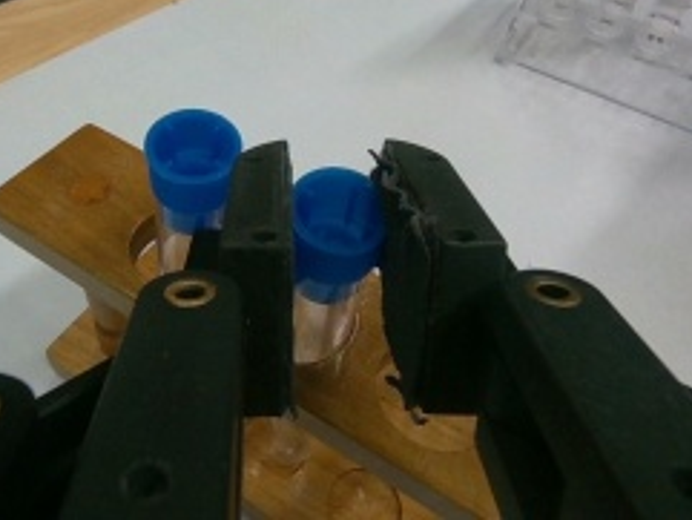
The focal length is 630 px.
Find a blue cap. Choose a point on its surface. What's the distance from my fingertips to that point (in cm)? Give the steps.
Where the fingertips would meet: pixel (328, 217), depth ≈ 11.4 cm
Blue cap: pixel (193, 139), depth ≈ 9.6 cm
Forward = object depth − fingertip depth = 9.6 − 11.4 = -1.8 cm
Right of the fingertips ≈ -2.2 cm
Down from the fingertips ≈ -1.3 cm
Total distance = √(forward² + right² + down²) = √((-1.8)² + (-2.2)² + (-1.3)²) = 3.1 cm
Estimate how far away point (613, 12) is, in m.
0.29
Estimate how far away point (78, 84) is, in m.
0.31
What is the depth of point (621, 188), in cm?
27.5
